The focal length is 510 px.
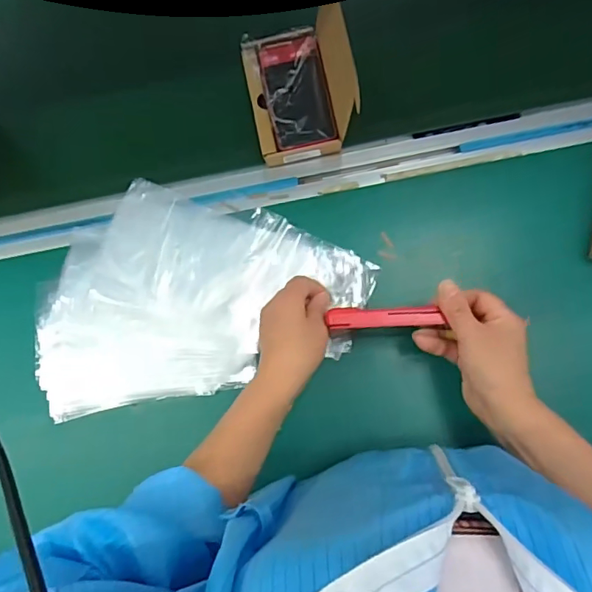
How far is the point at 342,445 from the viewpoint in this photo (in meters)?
0.50

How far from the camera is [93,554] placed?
301 millimetres

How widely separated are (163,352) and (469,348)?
0.954 ft

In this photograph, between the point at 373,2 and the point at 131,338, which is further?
the point at 373,2

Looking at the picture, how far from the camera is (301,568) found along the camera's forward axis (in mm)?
214

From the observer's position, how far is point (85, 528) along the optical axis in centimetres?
30.3

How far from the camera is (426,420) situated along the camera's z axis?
1.620 ft

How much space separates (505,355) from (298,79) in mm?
342

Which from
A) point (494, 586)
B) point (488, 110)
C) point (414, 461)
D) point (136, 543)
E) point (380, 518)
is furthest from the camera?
point (488, 110)

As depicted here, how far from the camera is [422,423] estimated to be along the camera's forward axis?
0.49m

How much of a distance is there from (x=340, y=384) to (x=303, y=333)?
9.9 cm

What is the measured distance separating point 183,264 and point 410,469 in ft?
1.02

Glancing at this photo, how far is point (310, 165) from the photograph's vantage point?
54.8cm

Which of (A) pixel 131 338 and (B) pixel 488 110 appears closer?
(A) pixel 131 338

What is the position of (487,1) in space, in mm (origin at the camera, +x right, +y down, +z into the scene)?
(274, -420, 732)

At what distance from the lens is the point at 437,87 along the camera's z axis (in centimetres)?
81.5

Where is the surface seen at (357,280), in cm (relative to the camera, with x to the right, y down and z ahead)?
(6.1, -1.5, 51.3)

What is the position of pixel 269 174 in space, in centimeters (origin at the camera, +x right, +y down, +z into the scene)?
(-2.8, -13.0, 55.0)

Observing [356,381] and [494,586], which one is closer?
[494,586]

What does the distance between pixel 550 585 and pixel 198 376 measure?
383 mm

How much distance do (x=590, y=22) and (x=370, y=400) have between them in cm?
54.9

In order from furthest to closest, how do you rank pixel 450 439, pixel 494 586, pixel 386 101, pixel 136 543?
pixel 386 101 > pixel 450 439 > pixel 136 543 > pixel 494 586

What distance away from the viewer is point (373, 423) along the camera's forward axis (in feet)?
1.66
